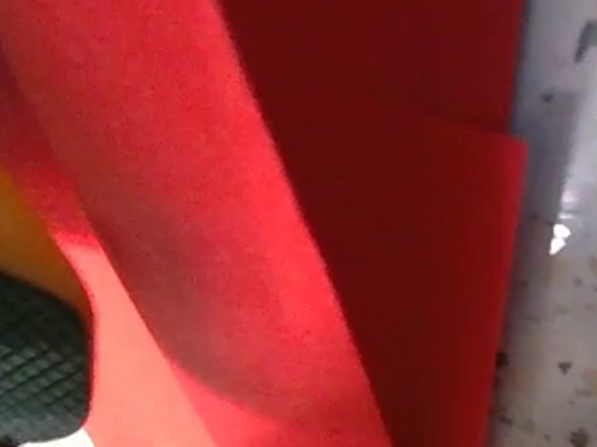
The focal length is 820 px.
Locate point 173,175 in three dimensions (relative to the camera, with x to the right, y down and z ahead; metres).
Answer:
(-0.011, -0.004, 0.069)

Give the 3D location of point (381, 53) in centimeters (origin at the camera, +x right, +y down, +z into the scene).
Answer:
(0.6, -1.2, 5.8)

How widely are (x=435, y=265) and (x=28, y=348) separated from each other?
3.2 cm

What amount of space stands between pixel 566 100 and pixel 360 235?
0.018 m

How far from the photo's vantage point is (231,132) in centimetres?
6.3

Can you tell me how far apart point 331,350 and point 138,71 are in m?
0.027

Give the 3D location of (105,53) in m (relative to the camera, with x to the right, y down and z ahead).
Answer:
(-0.016, -0.014, 0.068)

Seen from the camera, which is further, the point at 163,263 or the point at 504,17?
the point at 163,263

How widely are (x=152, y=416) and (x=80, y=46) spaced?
0.042m

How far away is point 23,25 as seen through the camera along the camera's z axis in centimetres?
7.4

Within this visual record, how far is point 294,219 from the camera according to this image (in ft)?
0.208

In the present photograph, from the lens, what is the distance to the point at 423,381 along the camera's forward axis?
0.218ft

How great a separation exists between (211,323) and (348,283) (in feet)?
0.055

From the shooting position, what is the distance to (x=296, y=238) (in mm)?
64

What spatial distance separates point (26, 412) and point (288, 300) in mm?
23

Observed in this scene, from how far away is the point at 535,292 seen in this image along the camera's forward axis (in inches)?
2.37

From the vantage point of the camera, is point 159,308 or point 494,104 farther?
point 159,308

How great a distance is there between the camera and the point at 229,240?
6.9 centimetres

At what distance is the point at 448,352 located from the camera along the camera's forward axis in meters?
0.065

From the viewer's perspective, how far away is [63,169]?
3.19 inches

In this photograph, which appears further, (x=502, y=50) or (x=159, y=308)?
(x=159, y=308)
